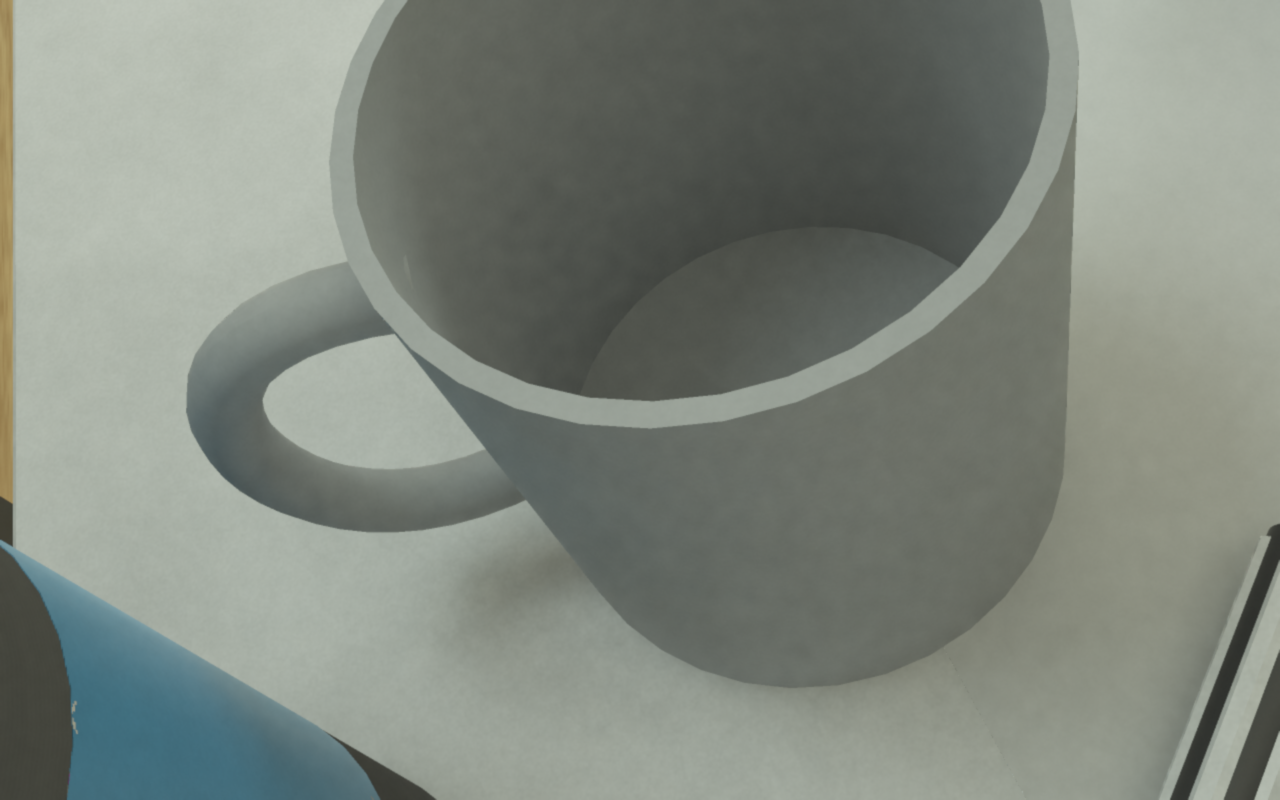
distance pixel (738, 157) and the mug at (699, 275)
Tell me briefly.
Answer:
Just about 2.7 cm.
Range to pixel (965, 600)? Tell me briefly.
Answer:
The depth is 21.7 cm.
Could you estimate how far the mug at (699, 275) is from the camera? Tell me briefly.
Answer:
About 26.5 cm.
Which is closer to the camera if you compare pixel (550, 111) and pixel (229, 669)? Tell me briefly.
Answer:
The nearer one is pixel (550, 111).
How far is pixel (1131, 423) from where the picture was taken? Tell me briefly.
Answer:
I'd estimate 23.8 cm.
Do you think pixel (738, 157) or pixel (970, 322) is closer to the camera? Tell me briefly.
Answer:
The nearer one is pixel (970, 322).
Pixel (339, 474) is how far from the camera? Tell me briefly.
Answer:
22.2 cm.
